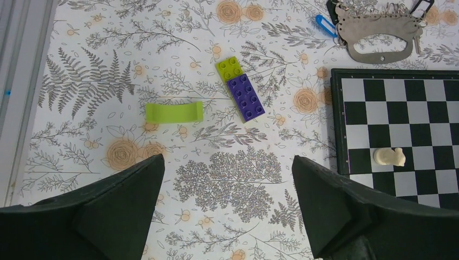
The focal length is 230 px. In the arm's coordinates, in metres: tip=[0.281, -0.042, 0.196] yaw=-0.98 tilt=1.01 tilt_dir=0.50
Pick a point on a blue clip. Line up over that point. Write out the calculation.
Blue clip: pixel (326, 24)
Spot straight below the gripper: (211, 163)
Error right in the picture: about 0.183 m
Error up in the picture: about 0.221 m
Picture right, in the arm's axes = (cos(yaw), sin(yaw)) = (cos(-0.98), sin(-0.98)) = (0.557, -0.830)
Picture up, in the arm's axes = (-sin(yaw), cos(yaw)) = (0.830, 0.557)
Move = error right * picture right + error up * picture up = 0.183 * (0.557, -0.830) + 0.221 * (0.830, 0.557) = (0.285, -0.029) m
New position = tip + move = (0.281, -0.042) + (0.285, -0.029) = (0.566, -0.071) m
Distance to move = sqrt(0.285^2 + (-0.029)^2) = 0.286 m
Lined up before the move (within 0.02 m)? 0.286 >= 0.02, so no
